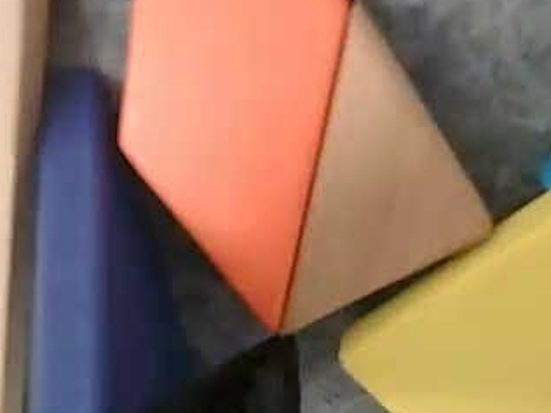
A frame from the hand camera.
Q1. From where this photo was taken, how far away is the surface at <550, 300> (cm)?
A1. Approximately 10.6 centimetres.

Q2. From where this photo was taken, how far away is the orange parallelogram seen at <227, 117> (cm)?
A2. Approximately 10.3 centimetres.

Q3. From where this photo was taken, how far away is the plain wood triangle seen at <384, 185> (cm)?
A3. Approximately 10.4 centimetres.

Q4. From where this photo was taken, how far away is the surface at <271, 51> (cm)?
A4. Approximately 9.9 centimetres.

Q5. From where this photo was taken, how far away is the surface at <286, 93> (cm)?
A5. Approximately 10.1 centimetres.

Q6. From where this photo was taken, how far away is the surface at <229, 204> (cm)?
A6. Approximately 10.7 centimetres.

